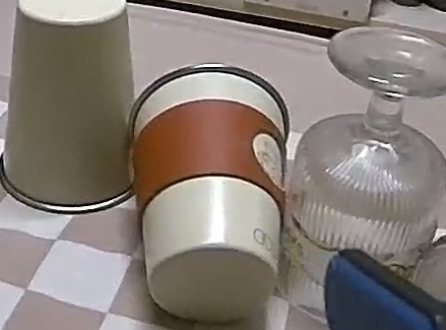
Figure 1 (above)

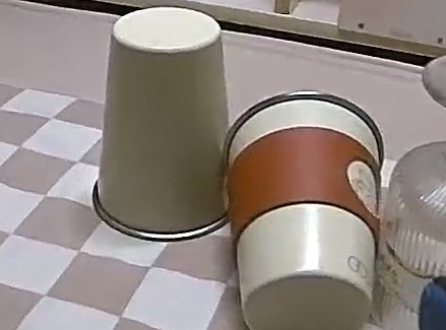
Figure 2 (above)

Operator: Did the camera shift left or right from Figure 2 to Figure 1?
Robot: right
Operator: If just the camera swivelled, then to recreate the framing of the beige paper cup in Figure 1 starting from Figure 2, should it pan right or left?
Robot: right
